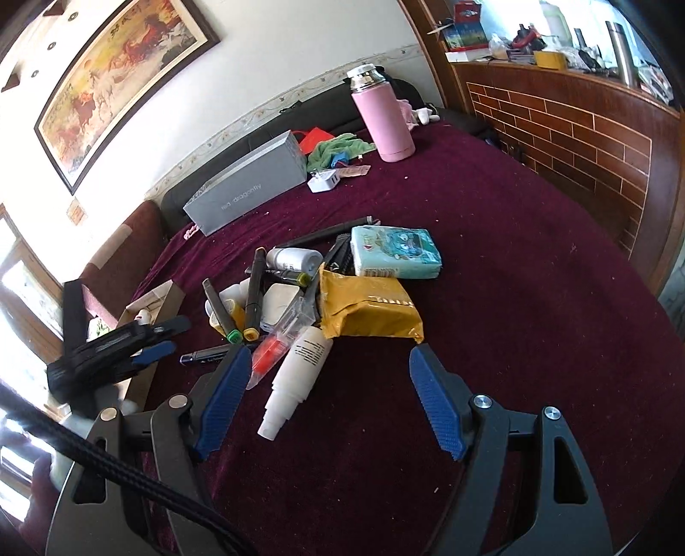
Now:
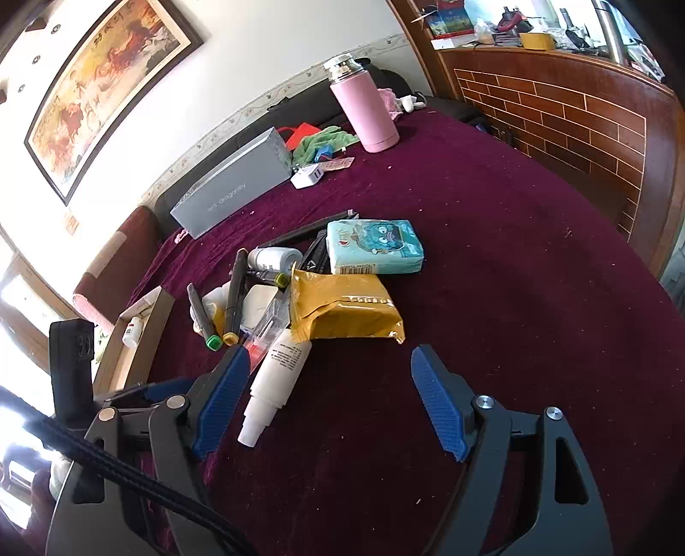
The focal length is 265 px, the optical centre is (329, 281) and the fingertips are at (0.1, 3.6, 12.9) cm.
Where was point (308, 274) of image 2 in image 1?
[334, 275]
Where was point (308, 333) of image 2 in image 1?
[338, 329]
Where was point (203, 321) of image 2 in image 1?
[221, 316]
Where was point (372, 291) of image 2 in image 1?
[395, 294]
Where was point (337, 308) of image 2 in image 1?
[365, 307]
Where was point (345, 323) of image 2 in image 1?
[370, 322]
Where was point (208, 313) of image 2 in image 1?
[227, 308]
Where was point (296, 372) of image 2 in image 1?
[318, 368]
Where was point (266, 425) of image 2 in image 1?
[286, 419]
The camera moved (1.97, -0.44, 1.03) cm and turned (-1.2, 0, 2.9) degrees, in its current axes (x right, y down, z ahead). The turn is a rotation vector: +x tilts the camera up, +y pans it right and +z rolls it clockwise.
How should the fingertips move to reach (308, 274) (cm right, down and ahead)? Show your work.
In image 1: (334, 275)
Lens distortion: small
With the camera's turn undone = (334, 275) rotated by (1.2, 0, -2.9) degrees = (334, 269)
Disparity in x = 334 - 308 = 26 px
Pixels from centre = 334 - 329 = 5 px
Depth = (focal length · move right - pixels from centre · move ahead) / disparity = (265 · 1.97 - 5 · 1.03) / 26 = (522.05 - 5.15) / 26 = 516.9 / 26 = 19.9 cm
Right of the camera = (x - centre x) · depth / focal length = (308 - 329) · 19.9 / 265 = -1.6 cm
Down from the camera = (y - centre y) · depth / focal length = (274 - 281) · 19.9 / 265 = -0.5 cm
Offset = (right, down, depth) - fingertips = (-1.6, -0.5, 19.9) - (0.1, 3.6, 12.9) = (-1.7, -4.1, 7.0) cm
Would the fingertips close on that exact spot? no
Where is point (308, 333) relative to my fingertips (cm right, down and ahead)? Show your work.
In image 1: (338, 329)
Lens distortion: small
With the camera's turn undone = (338, 329) rotated by (1.2, 0, -2.9) degrees = (340, 323)
Disparity in x = 340 - 308 = 32 px
Pixels from centre = 340 - 329 = 11 px
Depth = (focal length · move right - pixels from centre · move ahead) / disparity = (265 · 1.97 - 11 · 1.03) / 32 = (522.05 - 11.33) / 32 = 510.72 / 32 = 16.0 cm
Right of the camera = (x - centre x) · depth / focal length = (308 - 329) · 16.0 / 265 = -1.3 cm
Down from the camera = (y - centre y) · depth / focal length = (333 - 281) · 16.0 / 265 = 3.1 cm
Offset = (right, down, depth) - fingertips = (-1.3, 3.1, 16.0) - (0.1, 3.6, 12.9) = (-1.4, -0.5, 3.1) cm
Would the fingertips close on that exact spot? no
